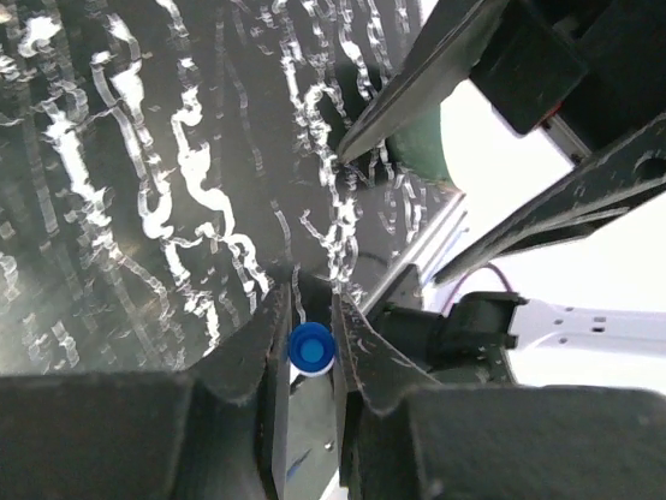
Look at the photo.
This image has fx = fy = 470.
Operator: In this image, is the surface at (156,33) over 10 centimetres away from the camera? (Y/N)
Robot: Y
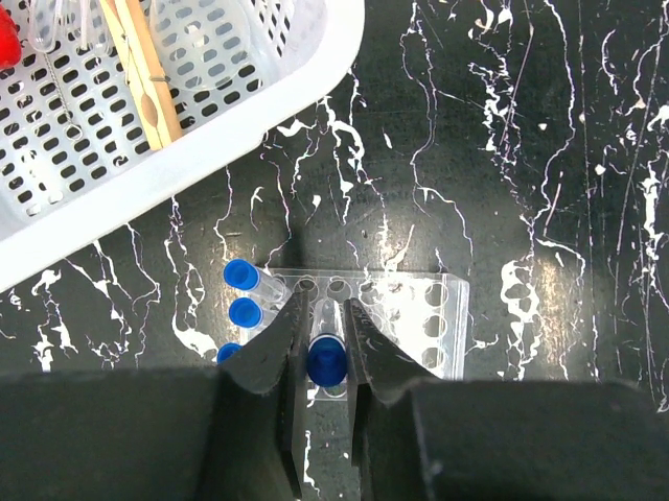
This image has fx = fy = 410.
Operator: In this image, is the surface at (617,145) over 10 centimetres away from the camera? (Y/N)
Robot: Y
